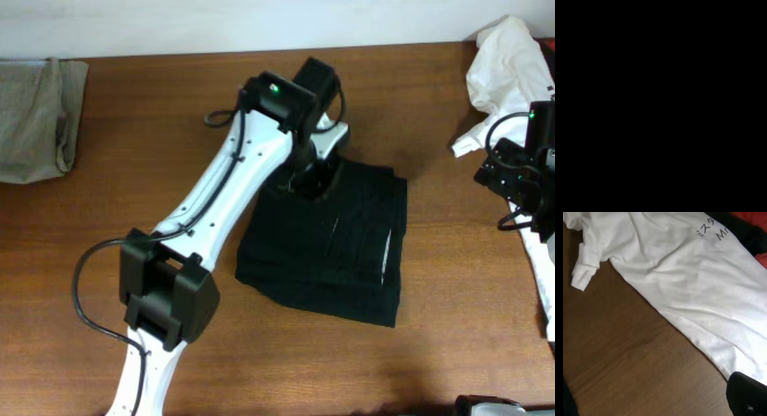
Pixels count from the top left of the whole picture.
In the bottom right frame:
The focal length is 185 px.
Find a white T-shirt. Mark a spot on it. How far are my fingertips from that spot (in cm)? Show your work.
Where the fingertips would meet: pixel (640, 381), depth ≈ 9.5 cm
White T-shirt: pixel (699, 286), depth ≈ 30.1 cm
Forward = object depth - fingertip depth = 30.1 - 9.5 = 20.6 cm
Right of the fingertips ≈ 9.6 cm
Down from the fingertips ≈ -7.9 cm
Distance = sqrt(forward^2 + right^2 + down^2) = sqrt(20.6^2 + 9.6^2 + (-7.9)^2) = 24.1 cm
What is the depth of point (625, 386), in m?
0.30
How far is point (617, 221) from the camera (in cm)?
32.7
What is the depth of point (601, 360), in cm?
30.8
